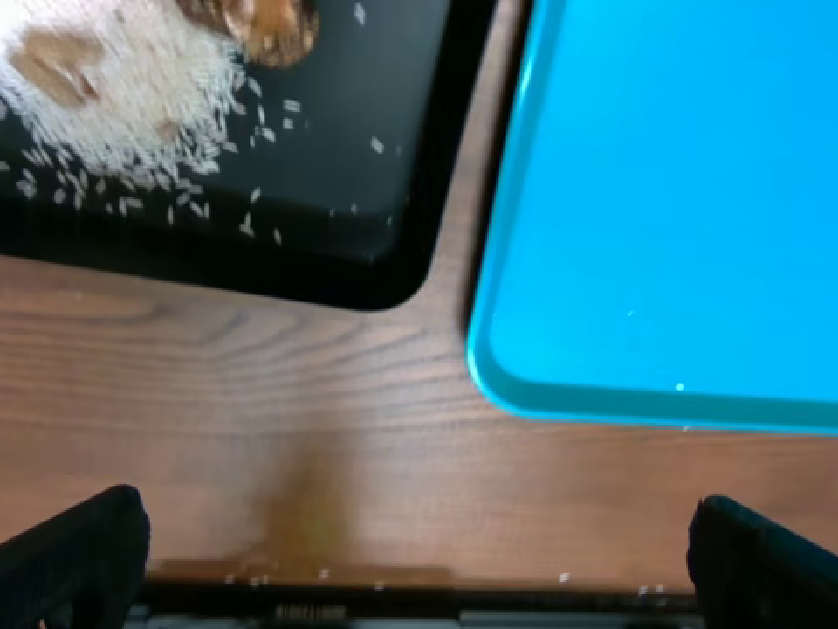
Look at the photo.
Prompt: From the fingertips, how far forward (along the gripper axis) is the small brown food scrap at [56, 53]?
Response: 163 mm

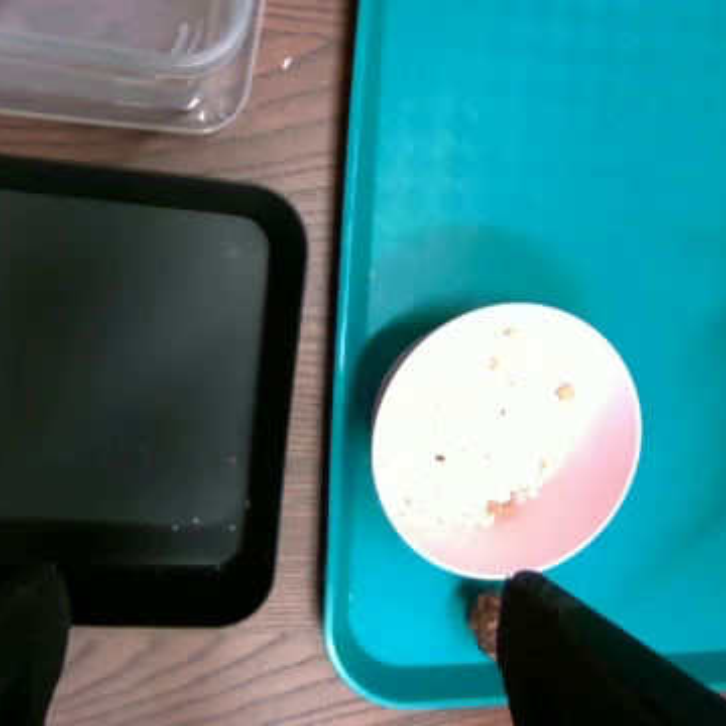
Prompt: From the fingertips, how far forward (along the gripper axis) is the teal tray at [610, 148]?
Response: 257 mm

